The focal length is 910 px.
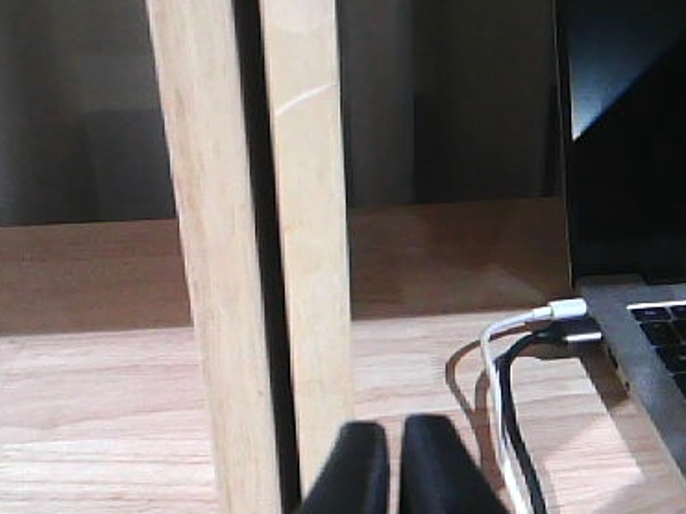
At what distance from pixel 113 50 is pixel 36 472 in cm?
34.4

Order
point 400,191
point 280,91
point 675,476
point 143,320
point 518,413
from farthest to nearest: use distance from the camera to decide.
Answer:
point 400,191 > point 143,320 > point 518,413 > point 675,476 > point 280,91

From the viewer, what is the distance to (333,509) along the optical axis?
9.2 centimetres

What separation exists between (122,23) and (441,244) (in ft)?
0.875

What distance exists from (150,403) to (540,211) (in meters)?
0.268

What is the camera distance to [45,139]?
63.6cm

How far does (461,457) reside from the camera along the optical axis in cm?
10.3

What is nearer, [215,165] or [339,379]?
[215,165]

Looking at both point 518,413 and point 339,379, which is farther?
point 518,413

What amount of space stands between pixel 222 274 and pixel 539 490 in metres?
0.147

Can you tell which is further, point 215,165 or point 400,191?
point 400,191

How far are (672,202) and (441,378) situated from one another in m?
0.147

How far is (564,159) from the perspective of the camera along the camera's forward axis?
437 millimetres

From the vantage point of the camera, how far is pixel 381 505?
94 millimetres

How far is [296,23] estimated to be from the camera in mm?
211

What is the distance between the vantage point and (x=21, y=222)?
2.140 ft

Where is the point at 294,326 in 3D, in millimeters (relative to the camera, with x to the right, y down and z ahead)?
(-13, 19, 249)

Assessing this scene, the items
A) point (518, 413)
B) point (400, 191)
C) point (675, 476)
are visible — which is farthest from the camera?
point (400, 191)

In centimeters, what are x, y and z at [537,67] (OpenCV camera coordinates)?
(13.0, -12.7, 60.7)

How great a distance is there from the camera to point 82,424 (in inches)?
14.94

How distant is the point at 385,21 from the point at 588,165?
0.207 m

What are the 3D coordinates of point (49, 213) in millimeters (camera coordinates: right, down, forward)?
(-204, -30, 652)

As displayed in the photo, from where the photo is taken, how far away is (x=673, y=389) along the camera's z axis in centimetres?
36.2
